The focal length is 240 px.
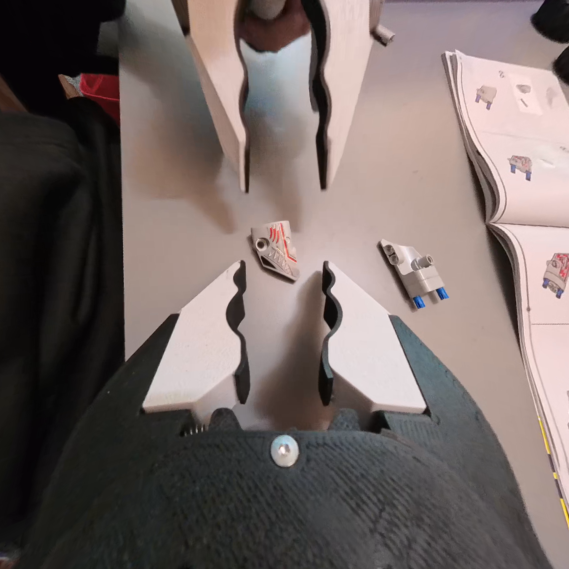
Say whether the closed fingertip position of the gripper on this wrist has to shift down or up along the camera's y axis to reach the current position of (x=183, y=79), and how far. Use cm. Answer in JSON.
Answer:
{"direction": "up", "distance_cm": 15.4}

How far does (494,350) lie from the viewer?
16.0 cm

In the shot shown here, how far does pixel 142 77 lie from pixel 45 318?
0.638ft

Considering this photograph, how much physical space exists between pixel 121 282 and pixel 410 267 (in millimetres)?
192

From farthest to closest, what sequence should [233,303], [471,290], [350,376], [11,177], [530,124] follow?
[530,124] → [471,290] → [11,177] → [233,303] → [350,376]

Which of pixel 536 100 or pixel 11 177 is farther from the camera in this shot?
pixel 536 100

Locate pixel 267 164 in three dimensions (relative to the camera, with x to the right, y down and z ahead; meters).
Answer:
(-0.013, -0.092, 0.182)

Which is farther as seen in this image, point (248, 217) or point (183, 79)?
point (183, 79)

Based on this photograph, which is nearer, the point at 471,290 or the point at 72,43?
the point at 471,290

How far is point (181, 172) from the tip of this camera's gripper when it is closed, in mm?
100

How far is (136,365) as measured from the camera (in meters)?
0.072

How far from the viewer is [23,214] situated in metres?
0.130

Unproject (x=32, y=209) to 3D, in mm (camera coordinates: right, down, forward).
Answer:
(-142, -42, 134)

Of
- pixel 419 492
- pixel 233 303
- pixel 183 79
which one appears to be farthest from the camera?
pixel 183 79

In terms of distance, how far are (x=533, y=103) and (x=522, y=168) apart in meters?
0.113

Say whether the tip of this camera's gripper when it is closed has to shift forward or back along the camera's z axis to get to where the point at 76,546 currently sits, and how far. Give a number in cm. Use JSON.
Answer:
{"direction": "back", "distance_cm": 11.5}

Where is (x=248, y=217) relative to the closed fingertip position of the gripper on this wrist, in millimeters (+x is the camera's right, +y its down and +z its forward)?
(-25, -32, 15)

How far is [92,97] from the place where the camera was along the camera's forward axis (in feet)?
2.197

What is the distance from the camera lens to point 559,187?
18.9 centimetres

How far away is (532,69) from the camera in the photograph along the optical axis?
0.255 metres

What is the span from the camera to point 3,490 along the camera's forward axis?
0.396 feet

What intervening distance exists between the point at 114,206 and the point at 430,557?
8.40 inches

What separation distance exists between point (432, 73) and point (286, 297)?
0.898 feet

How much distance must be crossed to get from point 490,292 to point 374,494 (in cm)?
18.7

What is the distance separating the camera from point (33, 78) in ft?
0.720

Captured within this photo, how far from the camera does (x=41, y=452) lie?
133 millimetres

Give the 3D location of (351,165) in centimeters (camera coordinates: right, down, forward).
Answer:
(5.4, -9.5, 19.1)
